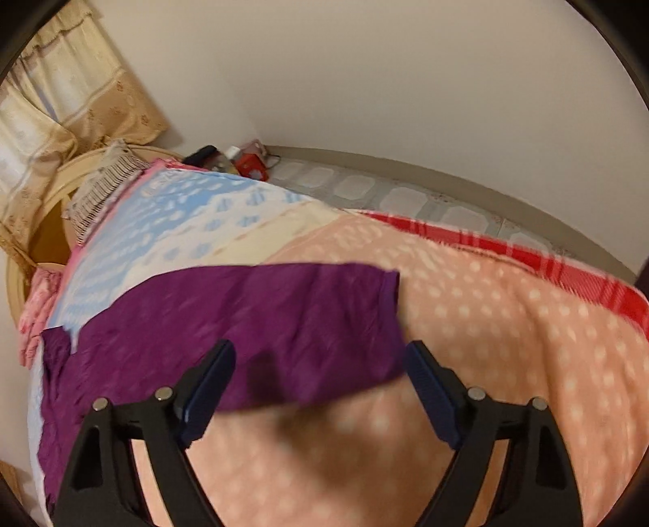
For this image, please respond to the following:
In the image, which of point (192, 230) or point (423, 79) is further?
point (423, 79)

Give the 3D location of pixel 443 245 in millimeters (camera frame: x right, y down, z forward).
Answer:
(122, -31, 220)

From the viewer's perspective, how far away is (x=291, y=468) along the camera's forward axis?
11.9 centimetres

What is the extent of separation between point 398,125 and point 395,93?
0.165 m

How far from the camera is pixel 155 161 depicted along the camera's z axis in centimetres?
111.5

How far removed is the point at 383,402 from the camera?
128 millimetres

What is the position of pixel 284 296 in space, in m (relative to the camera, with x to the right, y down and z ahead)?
(-0.026, 0.015, 0.198)

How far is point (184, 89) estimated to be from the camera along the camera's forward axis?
1121mm

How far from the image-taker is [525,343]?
4.96 inches

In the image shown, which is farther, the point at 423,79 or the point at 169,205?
the point at 423,79

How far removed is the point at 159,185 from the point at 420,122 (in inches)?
40.03

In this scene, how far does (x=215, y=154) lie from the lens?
1391 mm

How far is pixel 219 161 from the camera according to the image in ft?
4.709

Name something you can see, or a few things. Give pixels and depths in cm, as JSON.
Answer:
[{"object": "tiled floor", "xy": [405, 199], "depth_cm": 112.7}]

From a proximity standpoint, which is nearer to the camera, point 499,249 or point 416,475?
point 416,475

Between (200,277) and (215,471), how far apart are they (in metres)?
0.186

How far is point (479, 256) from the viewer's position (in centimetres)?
19.8

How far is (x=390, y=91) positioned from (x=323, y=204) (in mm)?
860
